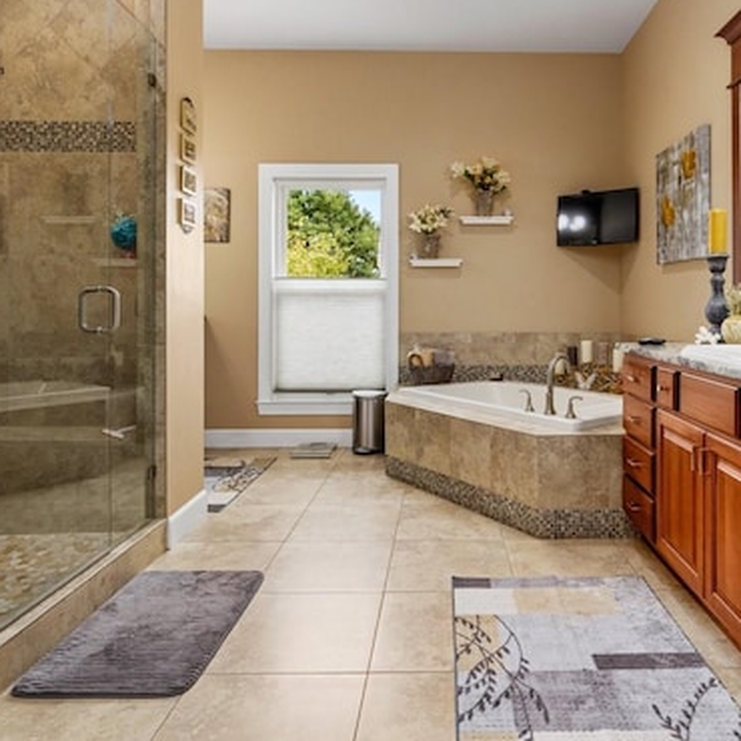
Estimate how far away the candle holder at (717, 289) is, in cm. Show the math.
Edges: (717, 254), (717, 333)
Actual span ~ 34.4 cm
Span in the image = 333 - 254 = 79 px
Focal length ~ 640 px
Depth = focal length * actual span / span in the image = 640 * 34.4 / 79 = 278.7 cm
